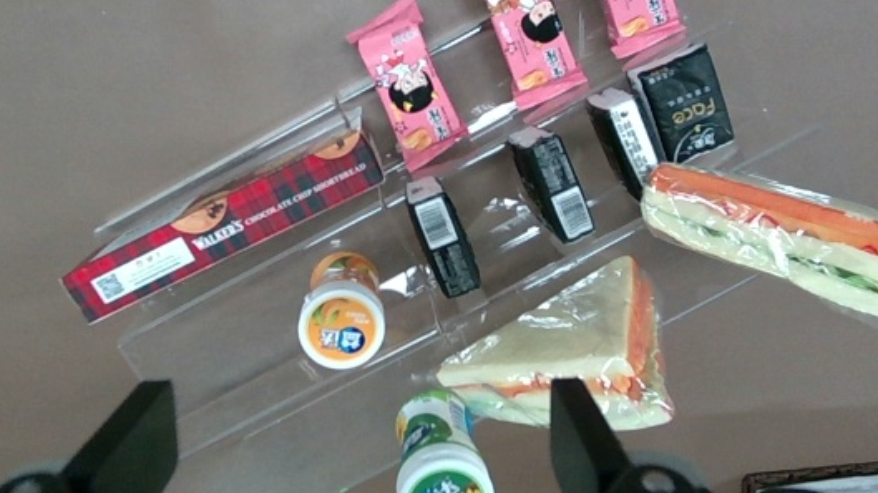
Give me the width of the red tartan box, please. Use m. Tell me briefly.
I'd say 0.045 metres.
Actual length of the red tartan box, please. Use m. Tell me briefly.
Probably 0.237 metres.
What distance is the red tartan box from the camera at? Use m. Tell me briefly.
It's 0.449 metres away.
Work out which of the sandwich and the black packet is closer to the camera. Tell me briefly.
The sandwich is the nearer one.
